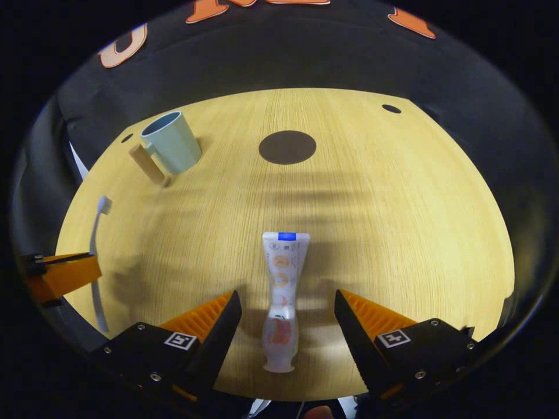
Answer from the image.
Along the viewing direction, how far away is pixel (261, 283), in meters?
Estimated at 0.162m.
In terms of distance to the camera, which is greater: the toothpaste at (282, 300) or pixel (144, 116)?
Pixel (144, 116) is more distant.
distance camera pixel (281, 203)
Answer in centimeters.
About 20.9cm.
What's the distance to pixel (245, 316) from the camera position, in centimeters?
That's 14.5cm.
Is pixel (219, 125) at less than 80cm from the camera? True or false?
True
